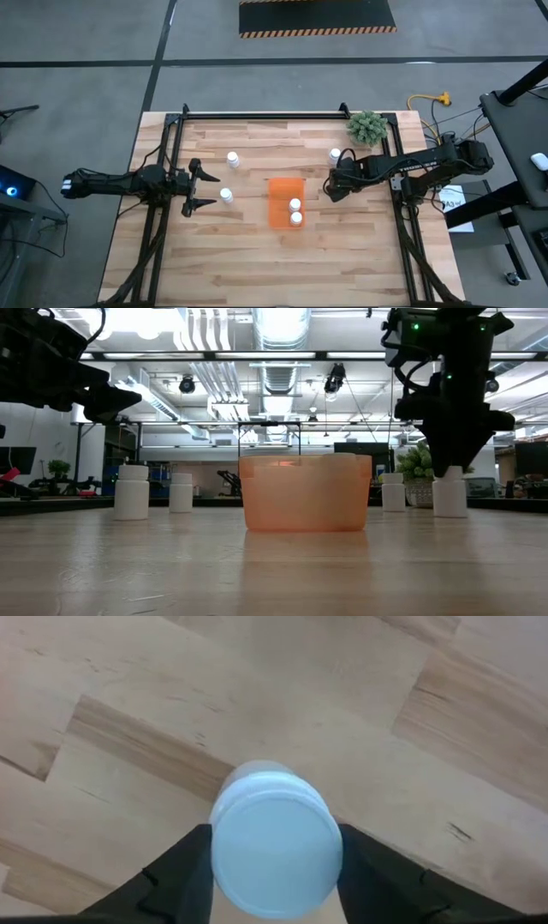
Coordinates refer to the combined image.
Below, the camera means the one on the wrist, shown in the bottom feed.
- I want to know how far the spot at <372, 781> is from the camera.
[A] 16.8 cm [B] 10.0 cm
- A
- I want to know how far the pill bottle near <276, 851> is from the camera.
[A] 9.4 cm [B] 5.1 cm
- A
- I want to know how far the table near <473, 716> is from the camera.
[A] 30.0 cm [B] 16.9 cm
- B
